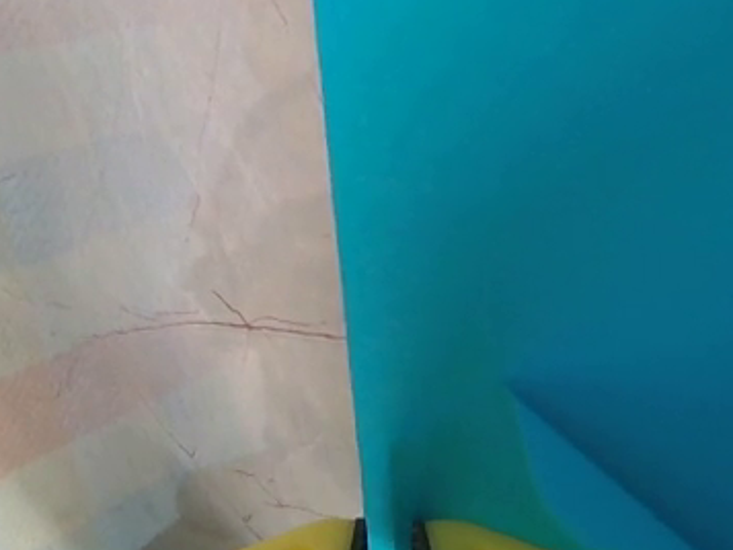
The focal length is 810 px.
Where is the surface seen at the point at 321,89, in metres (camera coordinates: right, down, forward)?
(-0.004, -0.019, 0.080)

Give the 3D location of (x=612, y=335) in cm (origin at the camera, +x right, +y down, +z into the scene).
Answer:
(2.0, 0.5, 6.4)

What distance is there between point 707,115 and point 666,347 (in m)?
0.02

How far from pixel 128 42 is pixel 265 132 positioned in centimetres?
2.9

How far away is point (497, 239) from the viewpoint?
7.0 centimetres

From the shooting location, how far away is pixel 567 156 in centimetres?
6.2

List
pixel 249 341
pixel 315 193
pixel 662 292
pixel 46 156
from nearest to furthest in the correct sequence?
pixel 662 292 < pixel 315 193 < pixel 249 341 < pixel 46 156

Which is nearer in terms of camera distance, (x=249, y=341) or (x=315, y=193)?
(x=315, y=193)

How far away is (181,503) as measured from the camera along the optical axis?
0.15m

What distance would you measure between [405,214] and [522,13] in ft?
0.08

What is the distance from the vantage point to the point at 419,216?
76 millimetres

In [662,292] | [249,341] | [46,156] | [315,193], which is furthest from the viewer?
[46,156]

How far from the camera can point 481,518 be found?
0.280 ft

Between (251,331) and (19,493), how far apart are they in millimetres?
167

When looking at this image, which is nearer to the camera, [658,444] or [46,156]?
[658,444]

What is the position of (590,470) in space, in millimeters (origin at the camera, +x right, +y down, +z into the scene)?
(20, 17, 71)

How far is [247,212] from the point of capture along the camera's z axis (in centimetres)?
9.9

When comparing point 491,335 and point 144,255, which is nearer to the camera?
point 491,335

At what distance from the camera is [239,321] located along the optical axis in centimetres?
10.9

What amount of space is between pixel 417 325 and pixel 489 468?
0.02m

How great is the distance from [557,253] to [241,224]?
0.155 feet

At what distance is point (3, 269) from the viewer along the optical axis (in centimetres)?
17.6

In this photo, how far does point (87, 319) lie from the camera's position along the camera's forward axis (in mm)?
150
